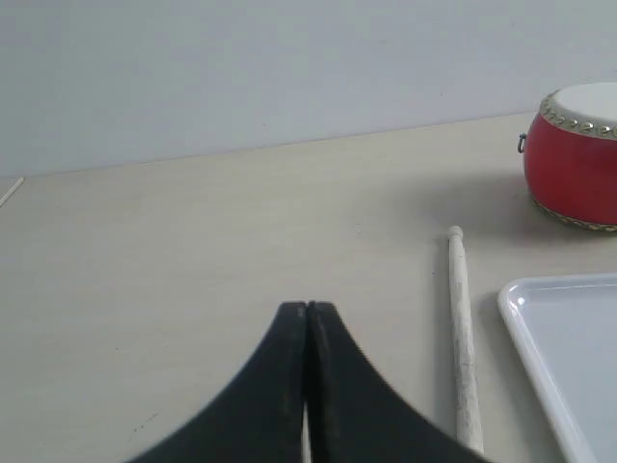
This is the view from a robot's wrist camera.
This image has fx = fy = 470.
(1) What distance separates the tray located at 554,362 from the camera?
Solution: 0.32 m.
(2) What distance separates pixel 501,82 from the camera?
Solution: 0.65 m.
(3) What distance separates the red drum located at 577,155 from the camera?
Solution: 0.40 m.
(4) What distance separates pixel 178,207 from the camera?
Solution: 0.55 m.
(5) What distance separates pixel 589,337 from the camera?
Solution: 0.34 m.
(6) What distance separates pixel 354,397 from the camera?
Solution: 0.08 m.
